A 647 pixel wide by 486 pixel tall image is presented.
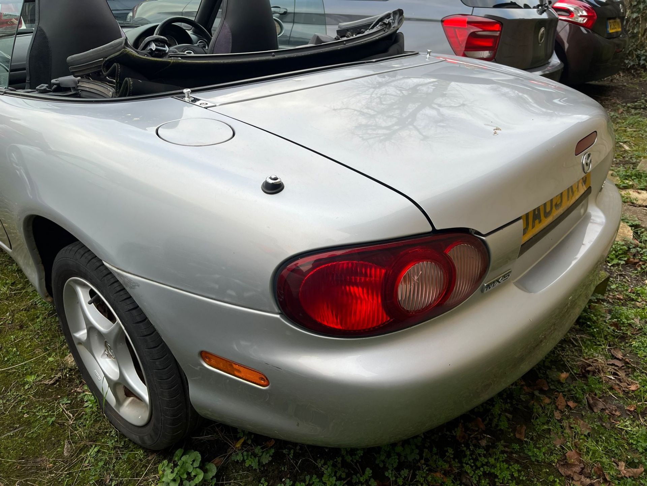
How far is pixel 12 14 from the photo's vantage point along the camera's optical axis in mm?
2025

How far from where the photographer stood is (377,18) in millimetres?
2613

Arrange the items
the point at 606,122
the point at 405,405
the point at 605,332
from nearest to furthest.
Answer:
the point at 405,405
the point at 606,122
the point at 605,332

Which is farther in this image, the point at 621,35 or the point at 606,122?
the point at 621,35

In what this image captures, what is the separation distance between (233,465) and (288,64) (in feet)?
5.09

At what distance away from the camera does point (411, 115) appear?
58.7 inches

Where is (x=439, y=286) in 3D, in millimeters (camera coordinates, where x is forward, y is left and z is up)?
(1177, -281, -105)

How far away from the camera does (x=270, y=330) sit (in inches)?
45.5

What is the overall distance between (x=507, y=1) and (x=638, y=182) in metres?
1.70

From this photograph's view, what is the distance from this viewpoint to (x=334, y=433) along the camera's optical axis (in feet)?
4.04

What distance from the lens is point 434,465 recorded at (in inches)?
66.1

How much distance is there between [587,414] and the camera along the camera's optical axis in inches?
73.7

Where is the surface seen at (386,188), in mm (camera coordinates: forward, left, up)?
(1151, -148, 128)

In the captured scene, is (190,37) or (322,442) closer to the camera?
(322,442)

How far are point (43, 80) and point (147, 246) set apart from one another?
4.09 feet

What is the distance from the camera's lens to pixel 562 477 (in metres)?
1.64

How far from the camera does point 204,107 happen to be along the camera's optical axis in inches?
60.7

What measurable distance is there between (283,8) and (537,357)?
7.86 feet

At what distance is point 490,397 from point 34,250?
174 centimetres

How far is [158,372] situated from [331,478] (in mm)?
680

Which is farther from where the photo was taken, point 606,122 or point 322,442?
point 606,122

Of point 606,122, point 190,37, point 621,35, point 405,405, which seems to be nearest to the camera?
point 405,405

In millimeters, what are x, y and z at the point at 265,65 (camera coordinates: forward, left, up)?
(1937, 232, 703)
